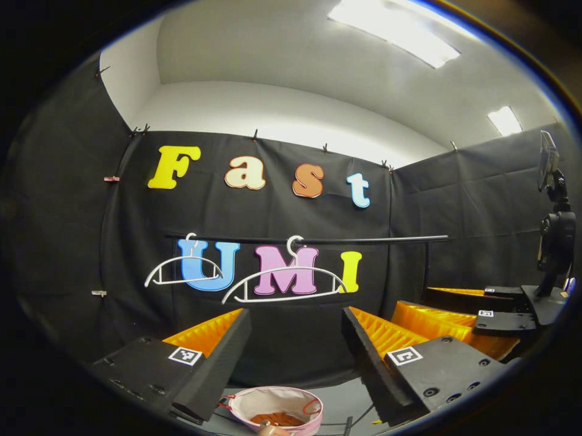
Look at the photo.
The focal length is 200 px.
Is it the case that the black rail at x=370, y=241 lies farther from the camera than pixel x=390, y=175? (yes/no)
Answer: No.
Does pixel x=345, y=249 fall at a range of less than 560 mm from the camera? (yes/no)
Answer: No.
Is it the case that pixel x=405, y=129 is closer to the camera than pixel x=140, y=152? (yes/no)
Answer: No.
which is deeper pixel x=441, y=129 or pixel x=211, y=143
Answer: pixel x=441, y=129
Give an estimate of the distance between pixel x=345, y=249 and the black rail at x=370, y=241. [mm] Digits only.
Answer: 685
Is pixel x=376, y=228 more distant from the camera than 2700 mm? (yes/no)
Answer: No.
